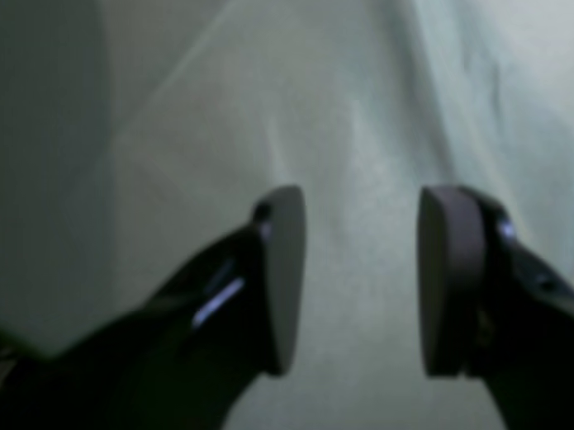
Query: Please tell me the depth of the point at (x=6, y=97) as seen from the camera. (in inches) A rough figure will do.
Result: About 11 inches
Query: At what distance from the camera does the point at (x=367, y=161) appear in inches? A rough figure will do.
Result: About 10 inches
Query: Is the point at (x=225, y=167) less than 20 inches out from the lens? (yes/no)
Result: Yes
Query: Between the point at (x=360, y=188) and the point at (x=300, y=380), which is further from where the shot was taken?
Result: The point at (x=360, y=188)
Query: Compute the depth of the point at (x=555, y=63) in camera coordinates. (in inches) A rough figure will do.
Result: About 11 inches
